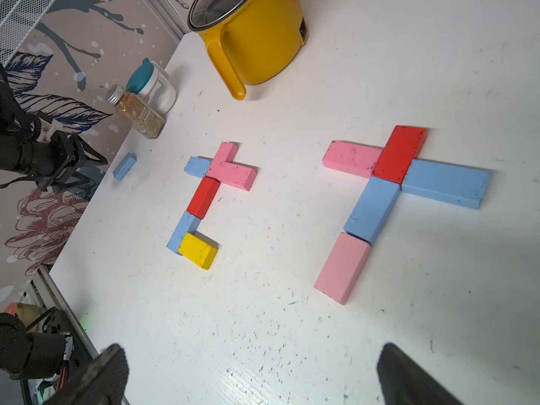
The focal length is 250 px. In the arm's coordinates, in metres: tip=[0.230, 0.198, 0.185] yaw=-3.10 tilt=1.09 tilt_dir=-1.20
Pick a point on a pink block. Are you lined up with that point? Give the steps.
Pink block: at (337, 276)
Going straight down, the gripper lands at: (357, 367)
Offset right in the picture ≈ 0.000 m
Offset up in the picture ≈ 0.071 m
Picture right, in the arm's axes = (cos(yaw), sin(yaw)) = (cos(-3.10), sin(-3.10)) = (-0.999, -0.042)
Picture up, in the arm's axes = (-sin(yaw), cos(yaw)) = (0.042, -0.999)
Move = offset right × picture right + offset up × picture up = 0.000 × (-0.999, -0.042) + 0.071 × (0.042, -0.999) = (0.003, -0.071) m
New position = tip + move = (0.230, 0.198) + (0.003, -0.071) = (0.233, 0.127) m
Distance to move = √(0.003² + (-0.071)²) = 0.071 m
Lined up (within 0.02 m)? 0.071 ≥ 0.02, so no
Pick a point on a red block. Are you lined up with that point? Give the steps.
Red block: at (408, 138)
Going straight down, the gripper lands at: (357, 367)
Offset right in the picture ≈ 0.093 m
Offset up in the picture ≈ 0.189 m
Picture right, in the arm's axes = (cos(yaw), sin(yaw)) = (cos(-3.10), sin(-3.10)) = (-0.999, -0.042)
Picture up, in the arm's axes = (-sin(yaw), cos(yaw)) = (0.042, -0.999)
Move = offset right × picture right + offset up × picture up = 0.093 × (-0.999, -0.042) + 0.189 × (0.042, -0.999) = (-0.085, -0.193) m
New position = tip + move = (0.230, 0.198) + (-0.085, -0.193) = (0.145, 0.005) m
Distance to move = √((-0.085)² + (-0.193)²) = 0.211 m
Lined up (within 0.02 m)? 0.211 ≥ 0.02, so no
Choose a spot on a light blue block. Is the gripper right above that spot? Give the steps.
Light blue block: at (186, 226)
Going straight down, the gripper lands at: (357, 367)
Offset right in the picture ≈ -0.211 m
Offset up in the picture ≈ 0.176 m
Picture right, in the arm's axes = (cos(yaw), sin(yaw)) = (cos(-3.10), sin(-3.10)) = (-0.999, -0.042)
Picture up, in the arm's axes = (-sin(yaw), cos(yaw)) = (0.042, -0.999)
Move = offset right × picture right + offset up × picture up = -0.211 × (-0.999, -0.042) + 0.176 × (0.042, -0.999) = (0.218, -0.167) m
New position = tip + move = (0.230, 0.198) + (0.218, -0.167) = (0.448, 0.031) m
Distance to move = √(0.218² + (-0.167)²) = 0.275 m
Lined up (within 0.02 m)? 0.275 ≥ 0.02, so no
